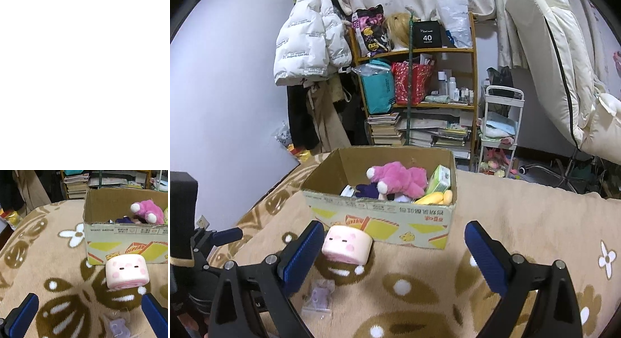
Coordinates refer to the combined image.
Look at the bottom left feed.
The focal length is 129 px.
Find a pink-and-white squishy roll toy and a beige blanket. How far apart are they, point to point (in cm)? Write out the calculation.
Pink-and-white squishy roll toy: at (126, 271), depth ≈ 20.8 cm
Beige blanket: at (50, 268), depth ≈ 28.2 cm
Gap across the image ≈ 15.0 cm
Depth gap = 28.2 - 20.8 = 7.4 cm
Straight-line distance = √(gap across the image² + depth gap²) = √(15.0² + 7.4²) = 16.7 cm
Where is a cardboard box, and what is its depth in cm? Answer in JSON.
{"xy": [142, 249], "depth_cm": 22.6}
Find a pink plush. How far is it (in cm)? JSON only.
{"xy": [149, 211], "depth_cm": 22.7}
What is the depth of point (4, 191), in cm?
69.2
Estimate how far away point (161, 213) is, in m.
0.27
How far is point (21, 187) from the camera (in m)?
0.79
